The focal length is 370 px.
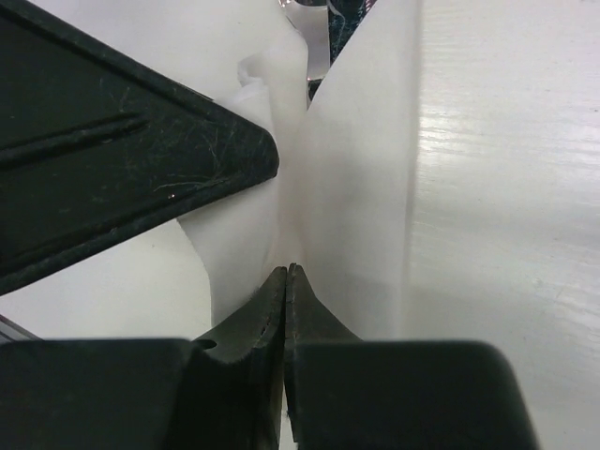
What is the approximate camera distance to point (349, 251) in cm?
16.7

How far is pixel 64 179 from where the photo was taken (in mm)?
80

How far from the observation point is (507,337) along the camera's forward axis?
14.4cm

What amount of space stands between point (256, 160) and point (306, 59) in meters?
0.091

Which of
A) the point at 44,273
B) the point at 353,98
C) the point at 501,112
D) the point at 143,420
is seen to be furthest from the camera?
the point at 353,98

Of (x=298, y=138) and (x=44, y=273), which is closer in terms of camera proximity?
(x=44, y=273)

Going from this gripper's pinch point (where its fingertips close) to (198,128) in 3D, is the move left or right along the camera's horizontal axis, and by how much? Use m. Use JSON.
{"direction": "left", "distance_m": 0.021}

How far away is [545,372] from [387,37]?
0.478 ft

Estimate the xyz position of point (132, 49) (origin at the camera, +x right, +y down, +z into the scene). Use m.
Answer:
(-0.103, -0.109, 0.223)

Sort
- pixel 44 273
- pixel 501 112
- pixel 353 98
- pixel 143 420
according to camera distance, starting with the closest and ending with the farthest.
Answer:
1. pixel 143 420
2. pixel 44 273
3. pixel 501 112
4. pixel 353 98

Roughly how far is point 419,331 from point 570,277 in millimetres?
60

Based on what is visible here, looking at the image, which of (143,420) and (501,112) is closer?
(143,420)

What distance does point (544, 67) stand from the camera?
0.130 m

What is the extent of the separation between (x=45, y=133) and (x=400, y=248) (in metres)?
0.129

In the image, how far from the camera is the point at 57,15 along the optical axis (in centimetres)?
25.4

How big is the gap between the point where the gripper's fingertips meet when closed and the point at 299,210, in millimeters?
39

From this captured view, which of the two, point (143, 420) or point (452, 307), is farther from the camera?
point (452, 307)

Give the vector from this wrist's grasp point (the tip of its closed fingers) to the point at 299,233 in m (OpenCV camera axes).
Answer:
(0.004, -0.016, 0.028)

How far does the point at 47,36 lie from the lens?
74 mm

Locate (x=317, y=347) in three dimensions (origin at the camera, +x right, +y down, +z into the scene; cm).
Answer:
(0.1, 1.1, 3.4)

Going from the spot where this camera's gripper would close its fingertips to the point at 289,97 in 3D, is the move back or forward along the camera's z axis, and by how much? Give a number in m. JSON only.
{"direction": "forward", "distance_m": 0.024}

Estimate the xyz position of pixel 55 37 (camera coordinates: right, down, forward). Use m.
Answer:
(-0.049, -0.038, 0.073)

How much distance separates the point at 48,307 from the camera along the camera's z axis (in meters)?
0.296

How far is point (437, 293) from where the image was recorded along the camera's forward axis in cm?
15.4

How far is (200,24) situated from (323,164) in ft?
0.354

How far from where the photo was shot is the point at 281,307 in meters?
0.102

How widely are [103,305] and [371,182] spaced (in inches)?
8.38
